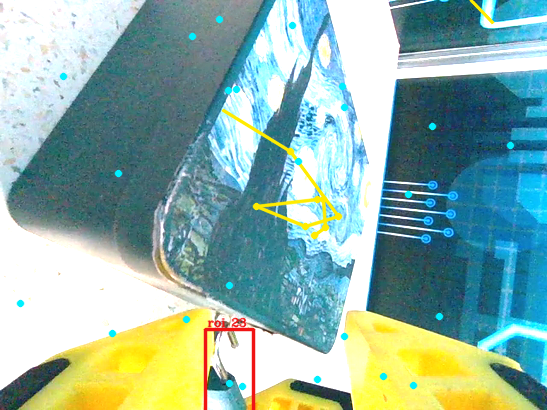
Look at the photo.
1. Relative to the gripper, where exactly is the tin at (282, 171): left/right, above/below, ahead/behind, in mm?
right: 1 millimetre, then up: 29 millimetres, then forward: 45 millimetres
